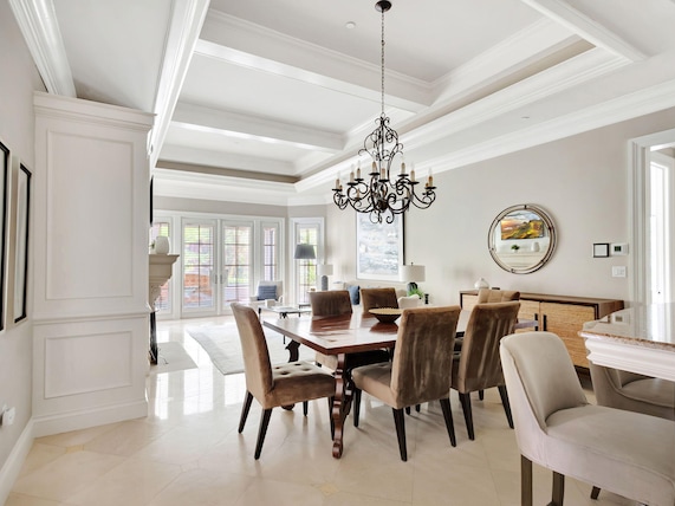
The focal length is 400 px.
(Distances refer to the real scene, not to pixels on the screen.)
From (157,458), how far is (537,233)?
13.8 ft

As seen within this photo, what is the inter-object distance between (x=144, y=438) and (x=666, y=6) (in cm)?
429

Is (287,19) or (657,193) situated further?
(657,193)

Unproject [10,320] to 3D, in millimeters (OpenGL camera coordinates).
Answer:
(-1737, -360, -2116)

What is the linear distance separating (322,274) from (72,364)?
551cm

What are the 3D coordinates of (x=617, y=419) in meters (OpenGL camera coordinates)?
(1.11, -0.66, -1.63)

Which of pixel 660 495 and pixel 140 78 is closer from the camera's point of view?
pixel 660 495

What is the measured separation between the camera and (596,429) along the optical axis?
1550mm

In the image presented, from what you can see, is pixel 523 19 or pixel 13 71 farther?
pixel 523 19

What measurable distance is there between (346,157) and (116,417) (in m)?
4.56

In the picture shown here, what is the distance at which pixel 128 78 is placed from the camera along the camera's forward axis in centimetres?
291

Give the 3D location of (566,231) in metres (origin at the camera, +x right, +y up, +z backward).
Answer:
(2.41, 0.23, -4.30)

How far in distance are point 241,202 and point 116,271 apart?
578 cm

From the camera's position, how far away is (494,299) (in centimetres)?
383

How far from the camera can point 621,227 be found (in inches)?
152

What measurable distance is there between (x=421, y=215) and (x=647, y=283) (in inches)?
119

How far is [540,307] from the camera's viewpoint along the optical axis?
4014 mm

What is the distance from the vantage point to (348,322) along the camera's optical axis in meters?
3.31

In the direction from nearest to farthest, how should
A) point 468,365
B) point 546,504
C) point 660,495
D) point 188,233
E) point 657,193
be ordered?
1. point 660,495
2. point 546,504
3. point 468,365
4. point 657,193
5. point 188,233

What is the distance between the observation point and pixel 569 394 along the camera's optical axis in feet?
6.06

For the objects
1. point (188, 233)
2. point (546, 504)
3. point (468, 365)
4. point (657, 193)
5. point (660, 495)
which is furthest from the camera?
point (188, 233)

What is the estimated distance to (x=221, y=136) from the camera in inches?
238

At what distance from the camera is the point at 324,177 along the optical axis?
7013 millimetres
